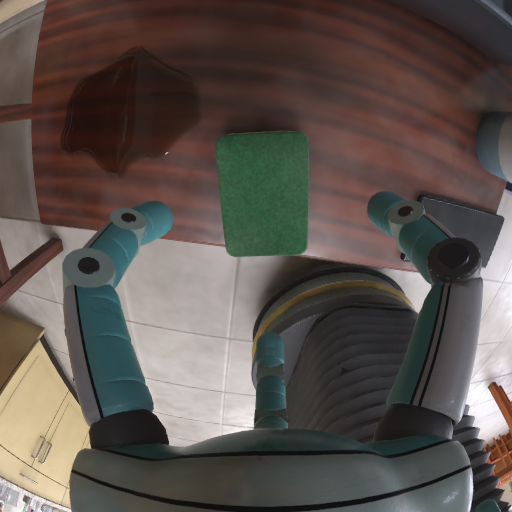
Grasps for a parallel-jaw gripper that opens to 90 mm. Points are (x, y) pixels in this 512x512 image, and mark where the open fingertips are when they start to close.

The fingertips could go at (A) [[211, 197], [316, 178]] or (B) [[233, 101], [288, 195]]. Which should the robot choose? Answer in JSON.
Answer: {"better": "A", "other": "finger_hits_object"}

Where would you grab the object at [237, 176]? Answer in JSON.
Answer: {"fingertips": [[210, 194], [318, 188]]}

